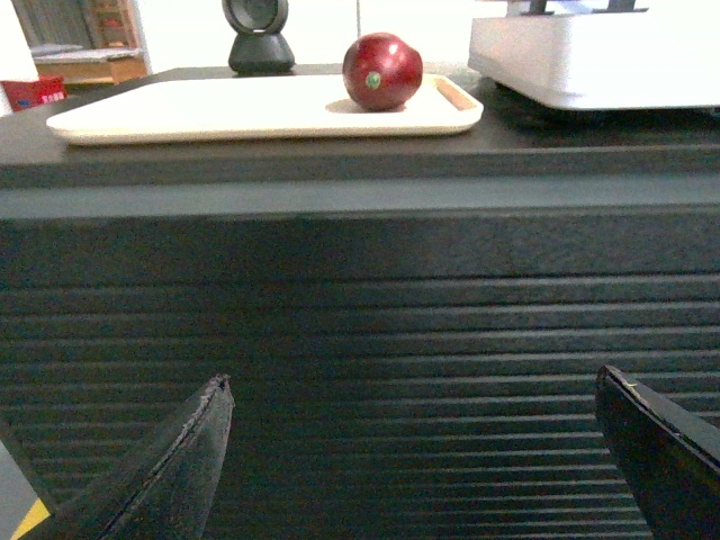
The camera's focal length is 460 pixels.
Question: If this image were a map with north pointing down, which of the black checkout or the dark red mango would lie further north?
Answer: the black checkout

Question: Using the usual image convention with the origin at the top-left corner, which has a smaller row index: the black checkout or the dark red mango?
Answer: the dark red mango

